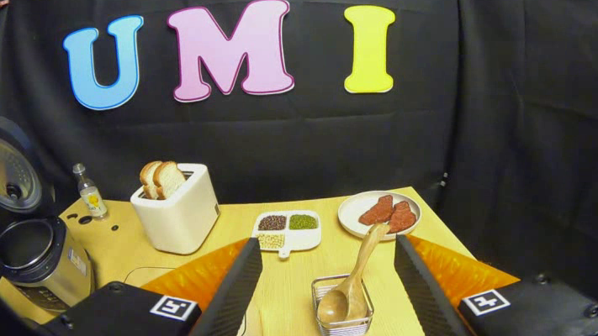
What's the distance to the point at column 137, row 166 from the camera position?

788 millimeters.

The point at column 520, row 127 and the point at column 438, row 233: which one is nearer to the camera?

The point at column 438, row 233.

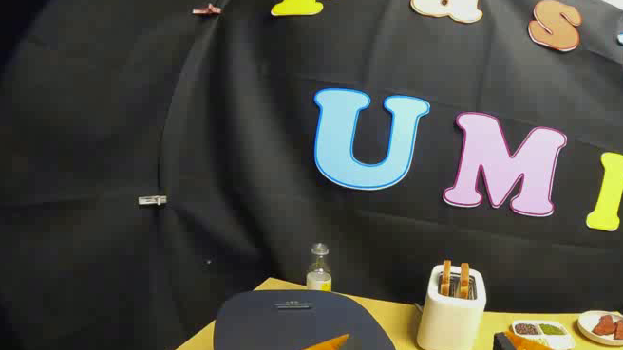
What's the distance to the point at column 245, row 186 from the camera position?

913 millimeters.

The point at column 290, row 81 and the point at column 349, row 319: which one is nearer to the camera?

The point at column 349, row 319.

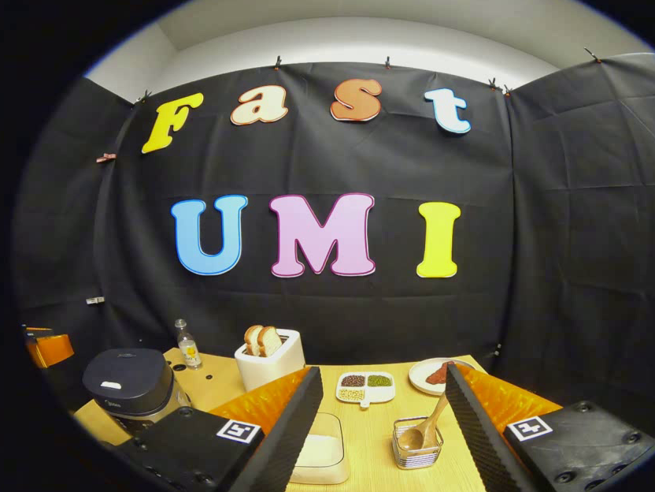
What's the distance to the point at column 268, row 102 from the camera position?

897 millimeters.

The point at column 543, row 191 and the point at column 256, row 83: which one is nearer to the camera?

The point at column 543, row 191.

